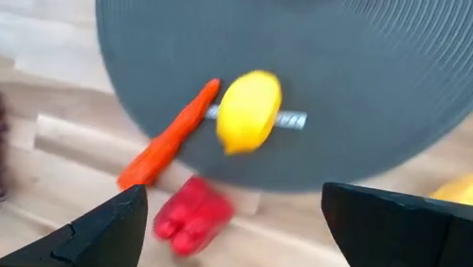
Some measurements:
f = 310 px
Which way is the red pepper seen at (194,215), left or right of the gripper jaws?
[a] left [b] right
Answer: [a] left
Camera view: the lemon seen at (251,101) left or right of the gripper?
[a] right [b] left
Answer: [a] right
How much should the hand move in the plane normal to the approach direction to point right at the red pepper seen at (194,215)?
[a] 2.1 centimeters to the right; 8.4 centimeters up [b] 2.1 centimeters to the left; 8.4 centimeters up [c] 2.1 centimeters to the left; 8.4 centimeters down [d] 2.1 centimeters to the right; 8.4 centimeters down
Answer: [c] 2.1 centimeters to the left; 8.4 centimeters down
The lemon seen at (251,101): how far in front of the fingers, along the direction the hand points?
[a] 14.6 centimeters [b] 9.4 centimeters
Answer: [a] 14.6 centimeters
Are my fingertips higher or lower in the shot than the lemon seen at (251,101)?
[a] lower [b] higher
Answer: [a] lower
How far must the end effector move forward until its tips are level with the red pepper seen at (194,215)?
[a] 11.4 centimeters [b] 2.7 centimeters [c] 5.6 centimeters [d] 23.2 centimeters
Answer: [a] 11.4 centimeters
